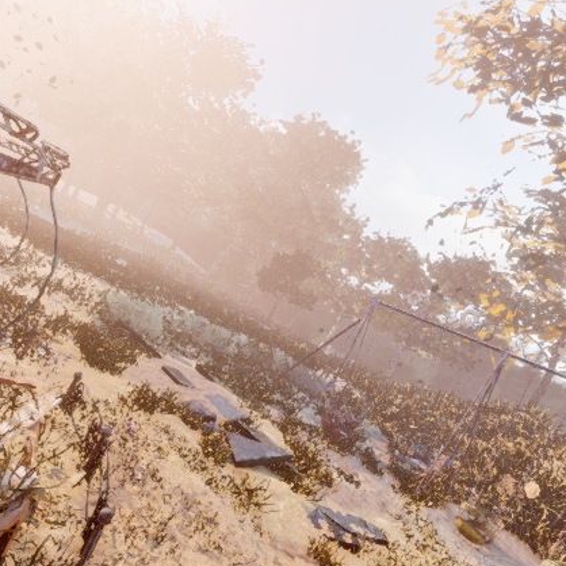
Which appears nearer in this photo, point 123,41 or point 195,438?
point 195,438

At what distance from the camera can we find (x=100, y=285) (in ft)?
61.8

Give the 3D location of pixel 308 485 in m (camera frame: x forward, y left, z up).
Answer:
(10.79, -0.58, -5.06)

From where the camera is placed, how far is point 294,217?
5739 cm

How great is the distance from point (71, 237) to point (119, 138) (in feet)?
105

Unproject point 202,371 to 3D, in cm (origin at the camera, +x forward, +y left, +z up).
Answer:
(1697, 328, -355)

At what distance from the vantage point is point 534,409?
101ft

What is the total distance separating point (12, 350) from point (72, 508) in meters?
5.16

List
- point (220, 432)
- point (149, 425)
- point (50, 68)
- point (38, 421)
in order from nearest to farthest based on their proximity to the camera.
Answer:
point (38, 421), point (149, 425), point (220, 432), point (50, 68)

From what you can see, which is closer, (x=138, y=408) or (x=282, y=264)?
(x=138, y=408)

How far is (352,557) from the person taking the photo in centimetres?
888

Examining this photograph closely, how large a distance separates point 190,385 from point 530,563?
42.9 ft

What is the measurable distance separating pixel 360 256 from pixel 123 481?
6203cm

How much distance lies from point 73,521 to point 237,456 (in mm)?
5416

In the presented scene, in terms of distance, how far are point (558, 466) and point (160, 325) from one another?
19414mm

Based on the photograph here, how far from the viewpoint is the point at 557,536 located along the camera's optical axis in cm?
1812

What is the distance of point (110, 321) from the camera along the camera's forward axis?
15.8m

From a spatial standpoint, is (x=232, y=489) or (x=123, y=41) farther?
(x=123, y=41)

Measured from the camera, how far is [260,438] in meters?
12.5

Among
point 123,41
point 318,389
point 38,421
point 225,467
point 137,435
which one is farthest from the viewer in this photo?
point 123,41

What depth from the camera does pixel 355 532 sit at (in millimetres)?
9756

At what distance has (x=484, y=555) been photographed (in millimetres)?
14606

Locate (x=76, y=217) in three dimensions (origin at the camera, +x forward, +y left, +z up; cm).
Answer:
(5241, 2605, 820)
